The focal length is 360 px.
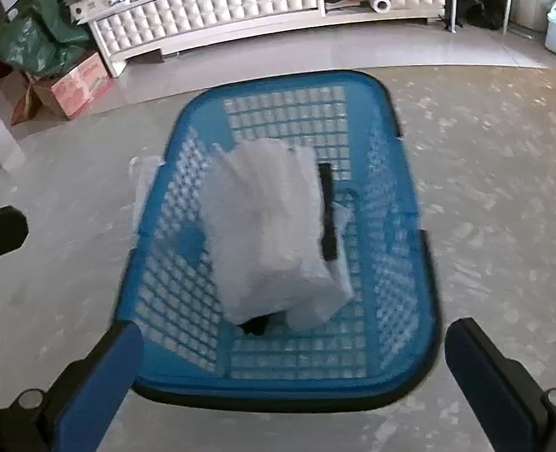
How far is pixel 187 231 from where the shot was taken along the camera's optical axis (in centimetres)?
27.5

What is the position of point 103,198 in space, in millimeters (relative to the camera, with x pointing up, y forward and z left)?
(36, 440, 232)

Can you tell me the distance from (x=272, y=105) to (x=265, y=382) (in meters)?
0.241

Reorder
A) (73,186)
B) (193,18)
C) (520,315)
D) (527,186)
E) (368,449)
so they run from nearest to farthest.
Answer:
(368,449), (520,315), (527,186), (73,186), (193,18)

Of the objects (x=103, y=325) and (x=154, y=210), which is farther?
(x=103, y=325)

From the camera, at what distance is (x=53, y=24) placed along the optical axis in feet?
3.988

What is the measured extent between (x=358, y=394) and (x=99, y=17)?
179.6cm

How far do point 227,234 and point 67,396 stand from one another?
188 millimetres

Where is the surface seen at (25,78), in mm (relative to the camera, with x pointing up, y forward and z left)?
(836, 1584, 1484)

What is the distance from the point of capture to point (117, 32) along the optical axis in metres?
1.413

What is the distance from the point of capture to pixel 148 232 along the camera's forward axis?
225 millimetres

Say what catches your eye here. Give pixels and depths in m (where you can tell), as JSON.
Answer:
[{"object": "table", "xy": [529, 229], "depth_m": 0.296}, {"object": "blue basket", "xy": [399, 346]}]

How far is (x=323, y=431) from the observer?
239 millimetres

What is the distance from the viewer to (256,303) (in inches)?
9.43

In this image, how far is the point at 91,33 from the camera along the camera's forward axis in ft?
4.658

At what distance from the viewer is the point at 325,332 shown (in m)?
0.281

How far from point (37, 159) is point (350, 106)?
562mm

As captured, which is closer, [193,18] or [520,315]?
[520,315]
